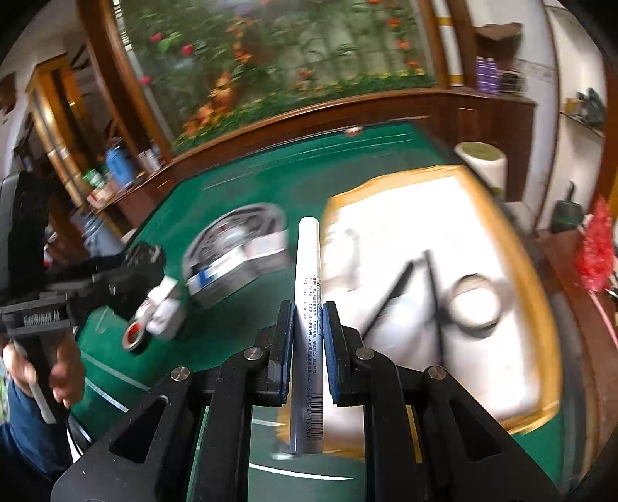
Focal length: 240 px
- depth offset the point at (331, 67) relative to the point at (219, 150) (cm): -28.2
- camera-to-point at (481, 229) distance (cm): 20.2
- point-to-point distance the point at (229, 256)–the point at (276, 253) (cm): 6.2
